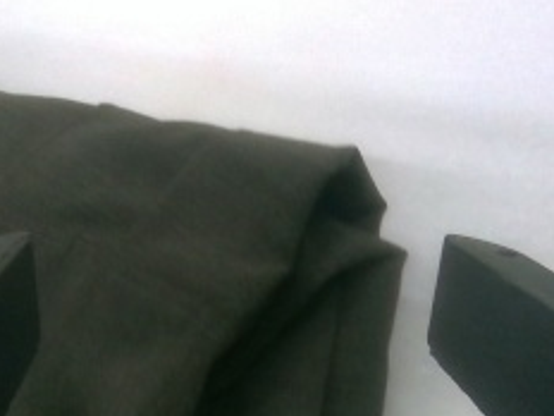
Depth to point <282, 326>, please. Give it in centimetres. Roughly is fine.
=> 17 centimeters.
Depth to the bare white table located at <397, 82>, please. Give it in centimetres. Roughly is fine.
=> 24 centimeters.
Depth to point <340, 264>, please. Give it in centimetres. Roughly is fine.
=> 18 centimeters.
